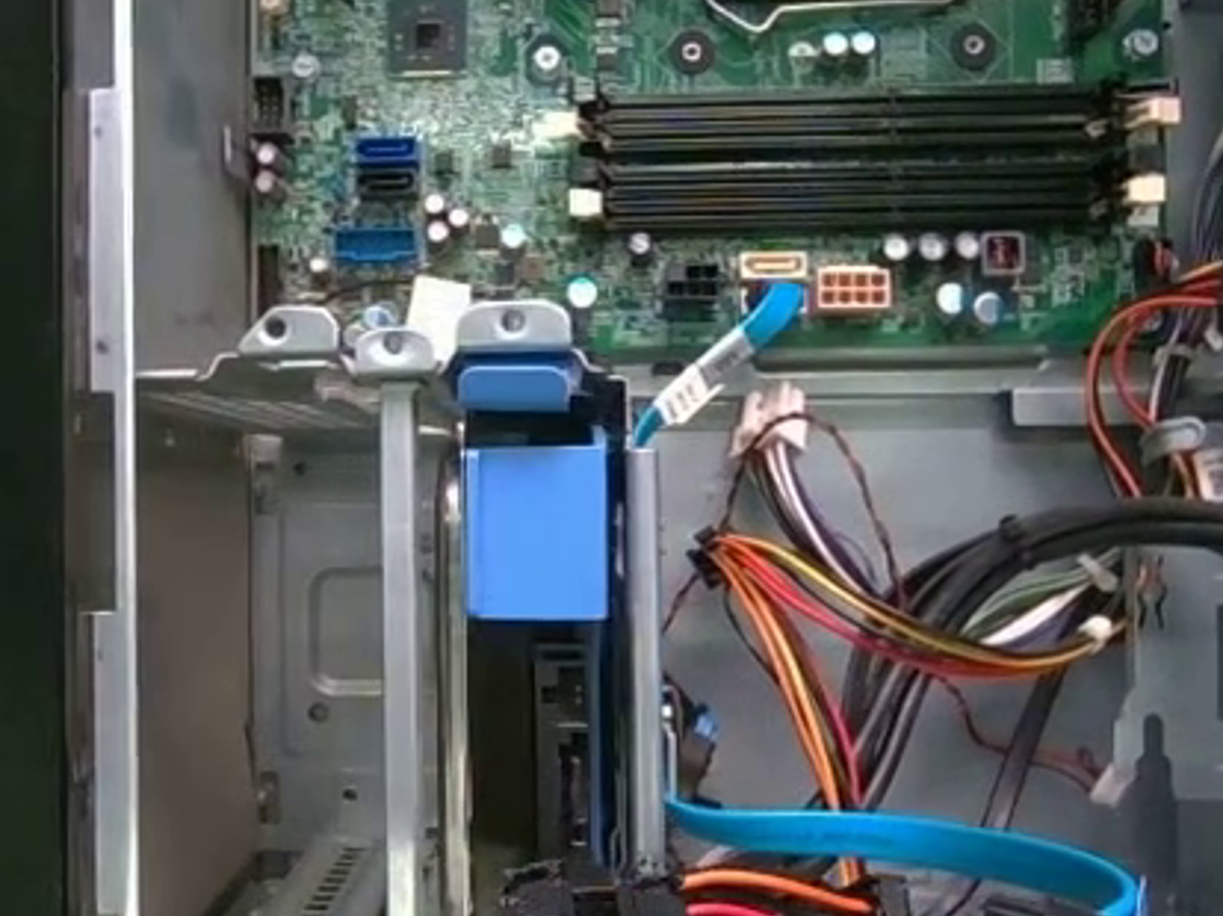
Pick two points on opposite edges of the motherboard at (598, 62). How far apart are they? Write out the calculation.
Real size ≈ 24.8 cm
Edges: (255, 62), (1165, 62)
Size in the image = 1165 - 255 = 910 px
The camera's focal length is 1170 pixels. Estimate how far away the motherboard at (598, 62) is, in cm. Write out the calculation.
Distance = focal length · real size / size in the image = 1170 · 24.8 / 910 = 31.9 cm
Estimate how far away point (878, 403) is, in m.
0.32
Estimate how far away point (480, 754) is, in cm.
18.2
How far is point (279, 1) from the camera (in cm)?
32.3
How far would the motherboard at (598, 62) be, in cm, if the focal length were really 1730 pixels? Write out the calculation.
Distance = focal length · real size / size in the image = 1730 · 24.8 / 910 = 47.1 cm
